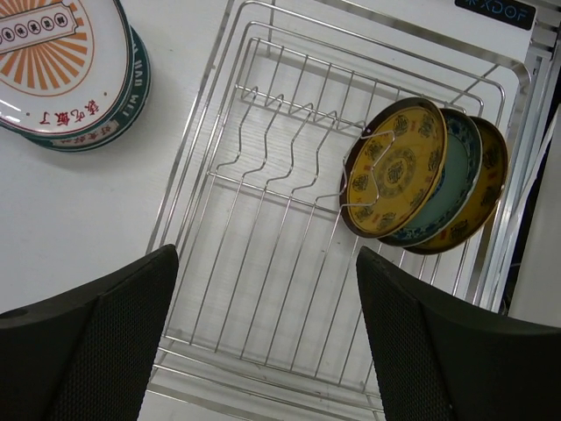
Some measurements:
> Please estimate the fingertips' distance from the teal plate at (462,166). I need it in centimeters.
About 25.4 centimetres
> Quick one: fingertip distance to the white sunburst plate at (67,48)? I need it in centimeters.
About 35.1 centimetres
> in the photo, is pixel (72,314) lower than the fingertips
Yes
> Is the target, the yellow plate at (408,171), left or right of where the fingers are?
Right
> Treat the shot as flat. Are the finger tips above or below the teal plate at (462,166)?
Below
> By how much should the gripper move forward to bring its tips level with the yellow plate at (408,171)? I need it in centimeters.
About 16.7 centimetres
